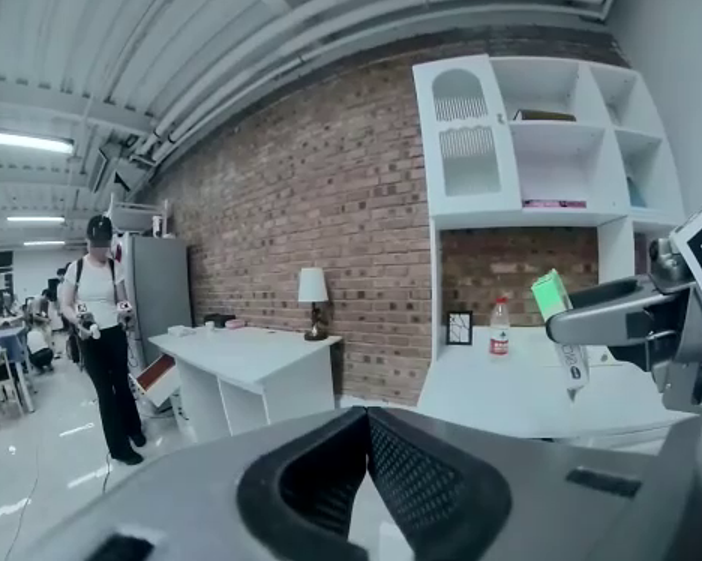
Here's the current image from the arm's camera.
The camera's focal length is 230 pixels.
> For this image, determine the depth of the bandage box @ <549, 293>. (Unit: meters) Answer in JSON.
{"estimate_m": 0.18}
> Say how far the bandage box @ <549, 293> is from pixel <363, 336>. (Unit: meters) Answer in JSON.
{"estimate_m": 1.06}
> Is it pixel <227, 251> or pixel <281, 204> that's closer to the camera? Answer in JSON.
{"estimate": "pixel <281, 204>"}
